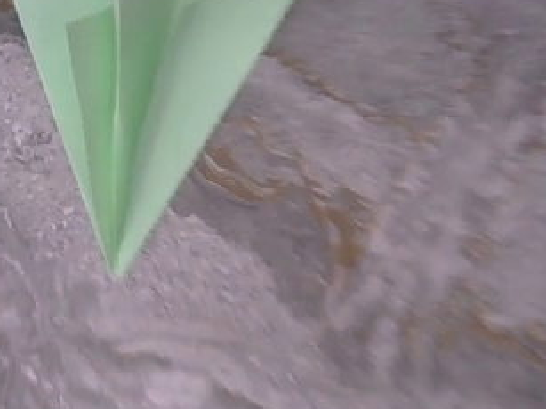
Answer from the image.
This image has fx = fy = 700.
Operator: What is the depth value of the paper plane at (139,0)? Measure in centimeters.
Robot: 26.8 centimeters
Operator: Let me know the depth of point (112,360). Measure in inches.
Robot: 10.2 inches
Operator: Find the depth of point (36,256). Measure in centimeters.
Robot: 26.2 centimeters
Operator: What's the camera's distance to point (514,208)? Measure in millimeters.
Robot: 266 millimeters
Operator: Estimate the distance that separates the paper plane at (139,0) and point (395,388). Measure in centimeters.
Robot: 17.7 centimeters
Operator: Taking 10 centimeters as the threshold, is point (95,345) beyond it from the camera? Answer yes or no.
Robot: Yes
